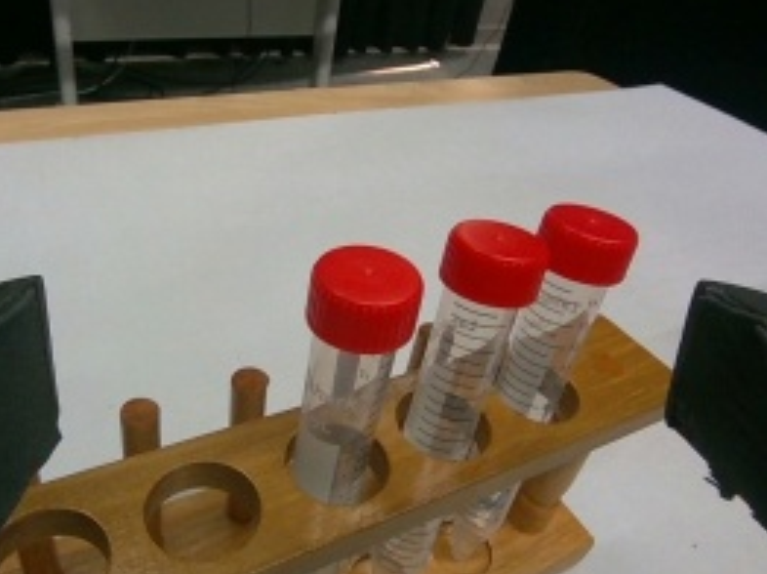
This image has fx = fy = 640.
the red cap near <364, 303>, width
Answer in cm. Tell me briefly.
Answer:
Edge to edge, the red cap near <364, 303> spans 1.9 centimetres.
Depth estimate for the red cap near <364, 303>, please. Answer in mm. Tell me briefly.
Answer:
Looking through the camera, the red cap near <364, 303> is about 107 millimetres away.
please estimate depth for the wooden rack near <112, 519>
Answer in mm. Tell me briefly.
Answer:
The z-distance from the camera to the wooden rack near <112, 519> is 121 millimetres.
